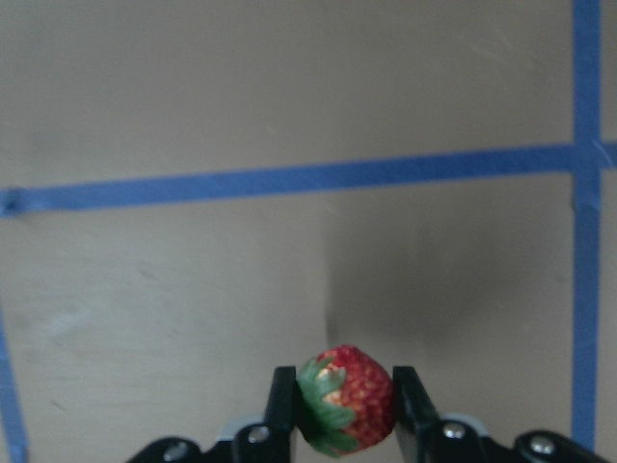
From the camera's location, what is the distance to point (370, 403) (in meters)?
0.134

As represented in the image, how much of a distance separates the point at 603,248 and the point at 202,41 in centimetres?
16.9

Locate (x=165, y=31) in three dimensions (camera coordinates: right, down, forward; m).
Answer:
(-0.052, -0.073, 0.161)

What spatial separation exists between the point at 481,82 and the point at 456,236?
0.057 metres

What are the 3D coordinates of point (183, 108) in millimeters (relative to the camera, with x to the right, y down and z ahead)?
(-47, -46, 165)

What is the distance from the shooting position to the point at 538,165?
16.6 centimetres

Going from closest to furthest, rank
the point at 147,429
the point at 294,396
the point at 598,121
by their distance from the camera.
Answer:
the point at 294,396 → the point at 598,121 → the point at 147,429

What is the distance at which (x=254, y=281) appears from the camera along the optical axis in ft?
0.578

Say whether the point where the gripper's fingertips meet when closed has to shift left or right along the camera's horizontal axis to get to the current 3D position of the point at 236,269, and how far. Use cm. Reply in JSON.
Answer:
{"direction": "left", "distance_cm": 4.1}

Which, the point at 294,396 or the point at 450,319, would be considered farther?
the point at 450,319

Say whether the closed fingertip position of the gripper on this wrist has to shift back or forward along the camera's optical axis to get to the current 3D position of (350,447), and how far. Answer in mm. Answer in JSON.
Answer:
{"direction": "back", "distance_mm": 25}

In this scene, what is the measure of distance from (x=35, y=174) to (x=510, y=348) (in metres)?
0.198

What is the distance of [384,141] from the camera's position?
0.544ft

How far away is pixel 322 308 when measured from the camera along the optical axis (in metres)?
0.177

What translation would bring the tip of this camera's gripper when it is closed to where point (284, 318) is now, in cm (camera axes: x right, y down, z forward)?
(-2.2, -2.4, 1.8)

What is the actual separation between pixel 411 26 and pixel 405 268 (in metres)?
0.089

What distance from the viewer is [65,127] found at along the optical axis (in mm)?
168

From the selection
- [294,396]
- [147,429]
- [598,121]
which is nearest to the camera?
[294,396]

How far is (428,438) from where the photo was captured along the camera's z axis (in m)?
0.113

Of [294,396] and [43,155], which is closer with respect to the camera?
[294,396]

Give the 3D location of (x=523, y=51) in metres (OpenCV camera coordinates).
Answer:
(0.077, -0.065, 0.159)

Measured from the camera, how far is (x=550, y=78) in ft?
0.528

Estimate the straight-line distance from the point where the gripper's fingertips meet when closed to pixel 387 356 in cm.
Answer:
2.9

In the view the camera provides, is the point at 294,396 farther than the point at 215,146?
No

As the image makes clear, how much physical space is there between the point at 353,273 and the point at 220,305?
0.178ft

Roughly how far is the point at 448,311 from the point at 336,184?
67mm

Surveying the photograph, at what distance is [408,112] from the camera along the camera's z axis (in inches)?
6.46
